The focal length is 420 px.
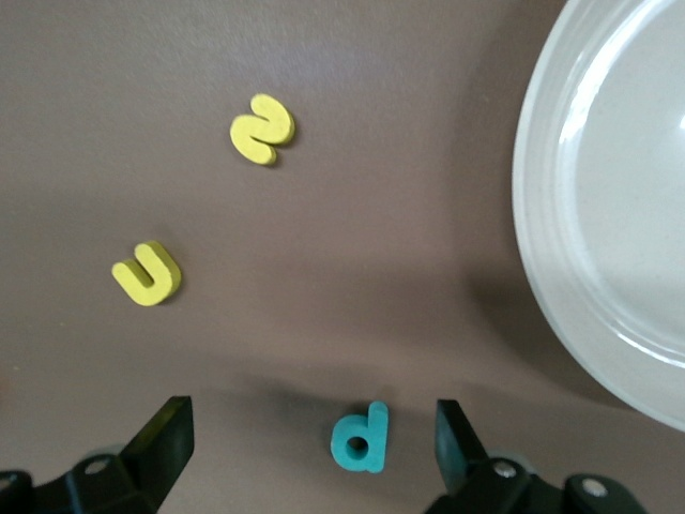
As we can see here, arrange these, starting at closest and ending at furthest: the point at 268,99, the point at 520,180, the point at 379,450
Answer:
the point at 520,180 < the point at 268,99 < the point at 379,450

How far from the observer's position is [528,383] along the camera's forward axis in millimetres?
177

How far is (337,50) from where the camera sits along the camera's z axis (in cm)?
16.0

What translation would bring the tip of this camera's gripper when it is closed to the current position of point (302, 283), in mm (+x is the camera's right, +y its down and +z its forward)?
(-8, -49, 16)

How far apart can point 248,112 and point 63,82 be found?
0.082 metres

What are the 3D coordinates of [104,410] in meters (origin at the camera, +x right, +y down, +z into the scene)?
(-0.119, 0.075, 0.203)

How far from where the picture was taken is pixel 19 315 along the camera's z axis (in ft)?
0.648

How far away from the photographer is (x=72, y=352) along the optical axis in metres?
0.199

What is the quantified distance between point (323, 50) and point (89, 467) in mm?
156

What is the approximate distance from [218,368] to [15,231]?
0.113m

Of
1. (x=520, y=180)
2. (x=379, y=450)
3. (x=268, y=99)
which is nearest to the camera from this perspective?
(x=520, y=180)

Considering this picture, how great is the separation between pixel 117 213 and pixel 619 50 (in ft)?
0.680

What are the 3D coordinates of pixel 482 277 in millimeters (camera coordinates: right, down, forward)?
(56, 8, 170)

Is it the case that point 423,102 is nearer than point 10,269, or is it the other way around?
point 423,102

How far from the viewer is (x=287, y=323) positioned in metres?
0.184

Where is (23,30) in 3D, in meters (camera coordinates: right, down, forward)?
(-0.134, -0.095, 0.171)

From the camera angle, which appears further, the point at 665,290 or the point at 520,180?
the point at 665,290

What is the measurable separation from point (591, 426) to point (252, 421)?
0.152 m

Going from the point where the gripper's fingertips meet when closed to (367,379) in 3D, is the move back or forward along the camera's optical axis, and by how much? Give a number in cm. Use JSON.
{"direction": "forward", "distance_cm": 2.1}

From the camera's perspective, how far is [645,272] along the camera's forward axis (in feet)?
0.521

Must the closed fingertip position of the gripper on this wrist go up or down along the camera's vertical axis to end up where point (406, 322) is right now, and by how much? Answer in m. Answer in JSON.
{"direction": "up", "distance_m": 0.032}

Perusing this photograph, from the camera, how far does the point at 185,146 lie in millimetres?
174

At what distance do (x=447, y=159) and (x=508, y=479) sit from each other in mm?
112

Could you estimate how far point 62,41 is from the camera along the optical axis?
0.170 meters

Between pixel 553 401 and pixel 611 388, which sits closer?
pixel 611 388

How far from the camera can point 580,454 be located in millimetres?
181

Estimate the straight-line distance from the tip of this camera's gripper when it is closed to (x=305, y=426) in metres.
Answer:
0.035
